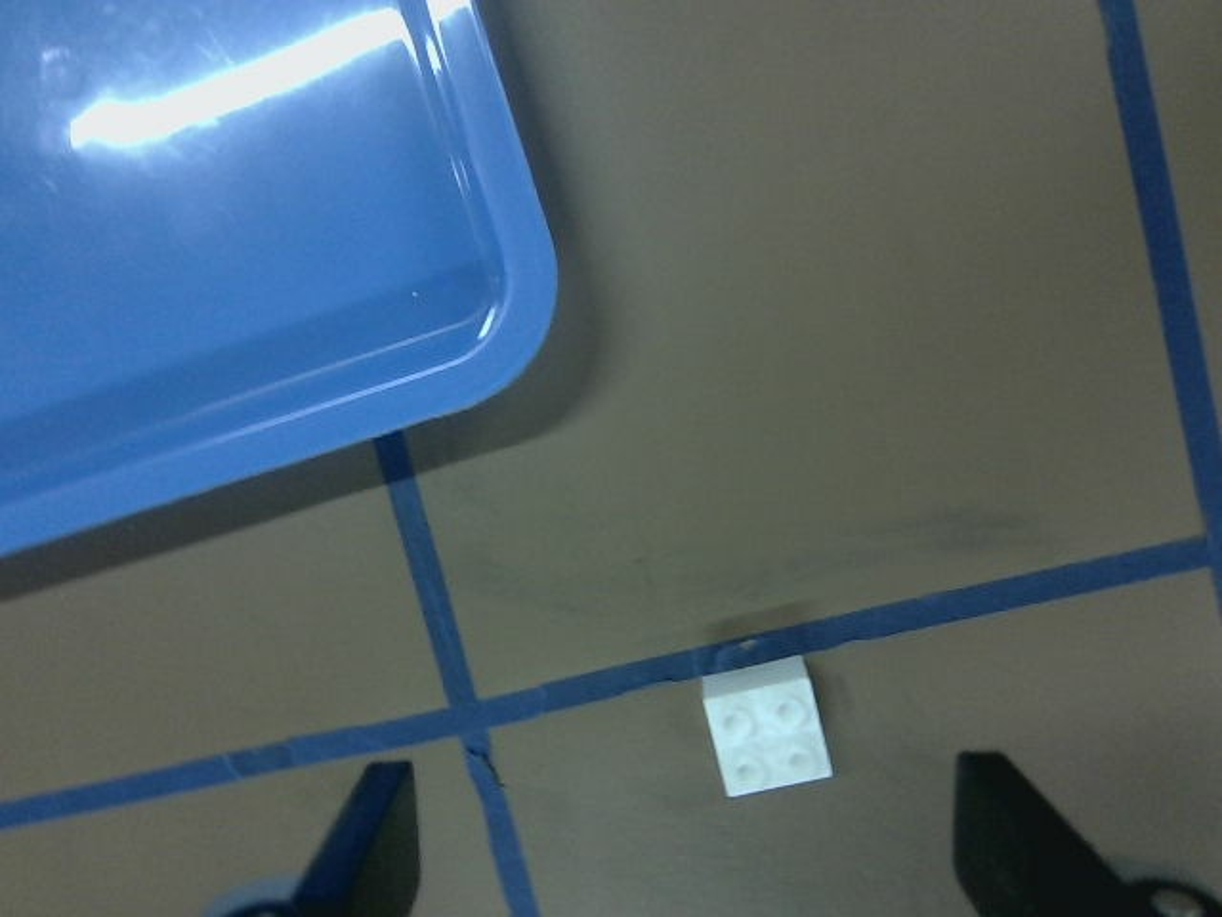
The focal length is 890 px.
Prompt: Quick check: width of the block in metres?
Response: 0.032 m

